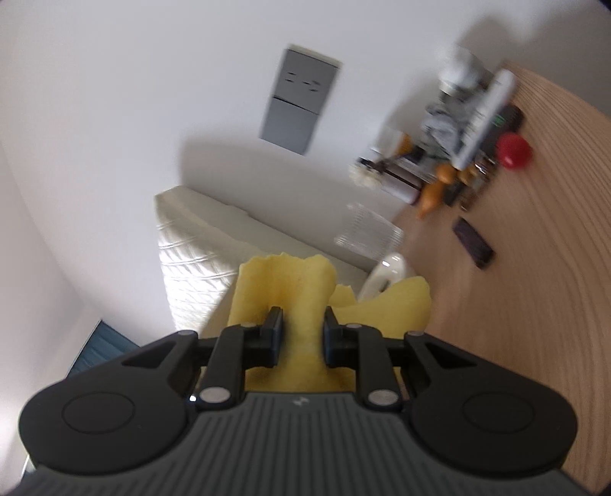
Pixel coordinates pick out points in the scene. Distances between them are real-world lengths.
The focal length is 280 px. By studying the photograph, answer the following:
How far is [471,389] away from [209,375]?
0.064m

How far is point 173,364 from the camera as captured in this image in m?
0.066

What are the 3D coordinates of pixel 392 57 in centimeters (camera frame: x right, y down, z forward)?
(13.1, -27.3, 33.2)

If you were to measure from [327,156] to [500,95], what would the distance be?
0.310 metres

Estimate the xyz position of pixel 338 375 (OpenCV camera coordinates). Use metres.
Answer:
(0.013, 0.047, 0.098)

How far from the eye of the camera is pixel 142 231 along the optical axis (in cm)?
79.8

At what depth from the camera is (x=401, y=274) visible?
31.4 cm

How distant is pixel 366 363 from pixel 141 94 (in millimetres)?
650

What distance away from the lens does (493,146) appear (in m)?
0.224

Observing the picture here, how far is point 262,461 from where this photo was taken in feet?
0.129

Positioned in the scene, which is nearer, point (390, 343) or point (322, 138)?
point (390, 343)

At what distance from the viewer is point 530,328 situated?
0.126 m

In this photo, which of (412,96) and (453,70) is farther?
(412,96)

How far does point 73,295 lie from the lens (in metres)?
1.462

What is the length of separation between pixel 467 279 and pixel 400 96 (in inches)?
11.72

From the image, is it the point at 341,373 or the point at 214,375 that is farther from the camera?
the point at 341,373

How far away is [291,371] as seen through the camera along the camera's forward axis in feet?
0.315

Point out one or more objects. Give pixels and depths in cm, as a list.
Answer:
- dark phone-like slab (474, 242): 21.4 cm
- yellow cloth (301, 298): 12.2 cm
